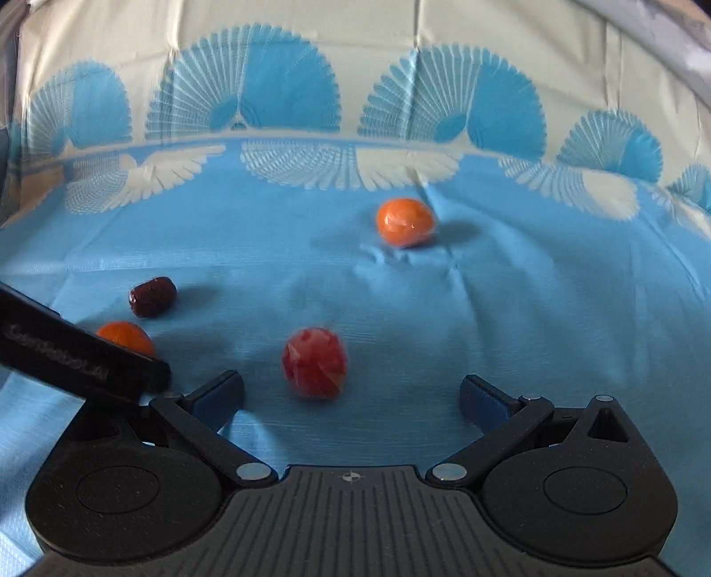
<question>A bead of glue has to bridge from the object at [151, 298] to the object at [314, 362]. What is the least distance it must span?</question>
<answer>0.088 m</answer>
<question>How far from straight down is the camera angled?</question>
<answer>48 deg</answer>
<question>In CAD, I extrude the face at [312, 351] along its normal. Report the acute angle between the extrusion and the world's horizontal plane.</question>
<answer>79 deg</answer>
